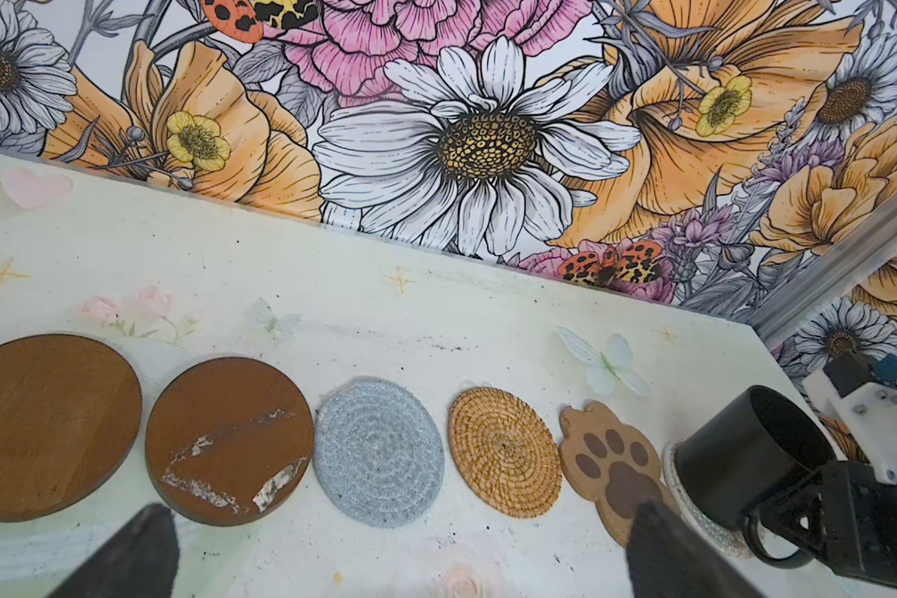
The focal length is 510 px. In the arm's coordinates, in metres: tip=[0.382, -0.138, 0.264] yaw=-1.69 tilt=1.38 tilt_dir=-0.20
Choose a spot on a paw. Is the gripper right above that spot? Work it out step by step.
Paw: pixel (613, 470)
Spot straight below the gripper: below the picture
Gap right in the picture: about 0.303 m
Gap up in the picture: about 0.194 m
Picture right, in the arm's axes = (cos(yaw), sin(yaw)) = (cos(-1.69), sin(-1.69)) = (-0.119, -0.993)
Picture up, in the arm's axes = (-sin(yaw), cos(yaw)) = (0.993, -0.119)
Move = gap right * picture right + gap up * picture up = 0.303 * (-0.119, -0.993) + 0.194 * (0.993, -0.119) = (0.157, -0.324) m
New position = tip + move = (0.382, -0.138) + (0.157, -0.324) = (0.539, -0.462) m
Distance to move = sqrt(0.157^2 + (-0.324)^2) = 0.360 m
Lined up (within 0.02 m)? 0.360 >= 0.02, so no
